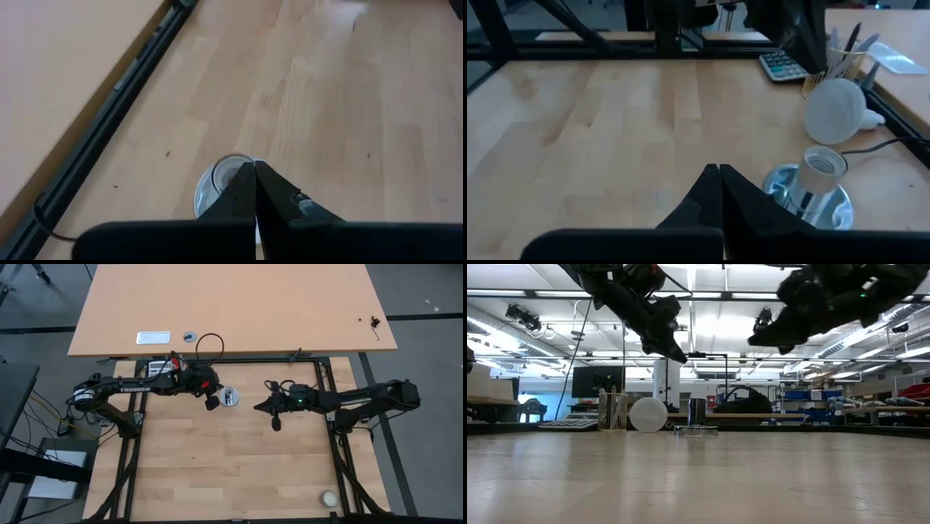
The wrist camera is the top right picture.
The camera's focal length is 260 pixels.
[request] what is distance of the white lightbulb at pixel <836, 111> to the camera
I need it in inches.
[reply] roughly 13.9 in
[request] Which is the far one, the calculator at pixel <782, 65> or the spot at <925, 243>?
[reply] the calculator at pixel <782, 65>
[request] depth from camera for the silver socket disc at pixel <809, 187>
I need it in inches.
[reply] roughly 10.0 in
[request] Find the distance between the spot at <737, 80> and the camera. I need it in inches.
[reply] roughly 20.5 in
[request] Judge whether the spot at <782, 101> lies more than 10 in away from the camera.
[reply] yes
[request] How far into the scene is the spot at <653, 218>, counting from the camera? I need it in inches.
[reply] roughly 11.0 in
